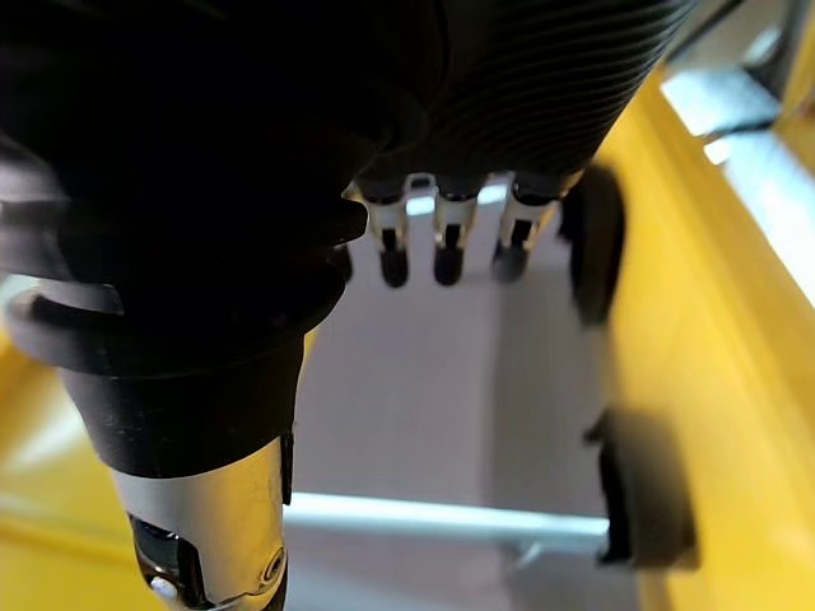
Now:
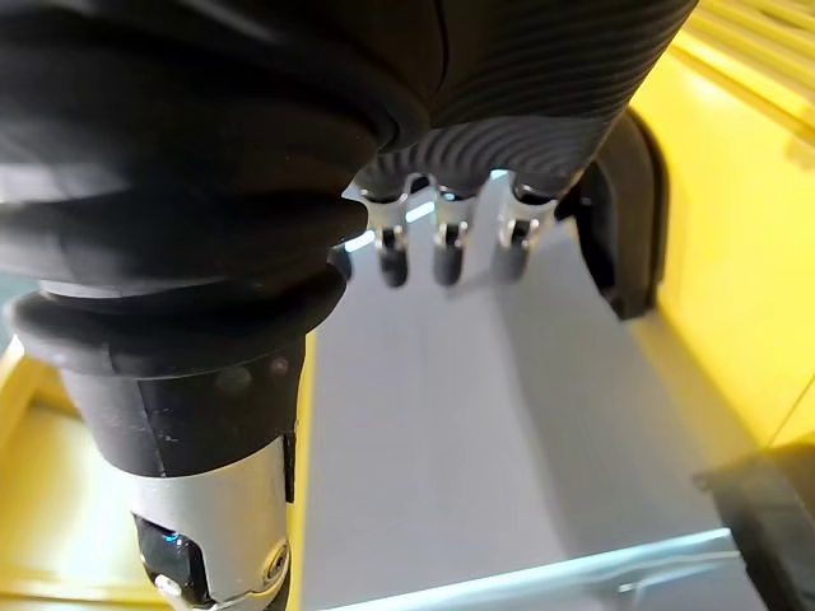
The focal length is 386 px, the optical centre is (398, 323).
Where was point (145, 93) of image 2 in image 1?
on the gripper
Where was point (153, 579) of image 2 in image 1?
on the gripper
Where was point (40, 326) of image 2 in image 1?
on the gripper
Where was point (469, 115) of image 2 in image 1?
on the gripper
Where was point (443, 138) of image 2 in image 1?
on the gripper
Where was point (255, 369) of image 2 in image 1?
on the gripper
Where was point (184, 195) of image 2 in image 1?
on the gripper
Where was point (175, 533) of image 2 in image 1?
on the gripper
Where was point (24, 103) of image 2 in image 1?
on the gripper
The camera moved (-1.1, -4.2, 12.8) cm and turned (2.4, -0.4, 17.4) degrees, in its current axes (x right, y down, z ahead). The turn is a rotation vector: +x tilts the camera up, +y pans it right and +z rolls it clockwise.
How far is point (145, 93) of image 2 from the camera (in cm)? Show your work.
Match in image 1: it moves with the camera, so can't triangulate
Depth by eye ≈ 4.0 cm
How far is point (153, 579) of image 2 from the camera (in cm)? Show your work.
Match in image 1: it moves with the camera, so can't triangulate
Depth by eye ≈ 8.8 cm
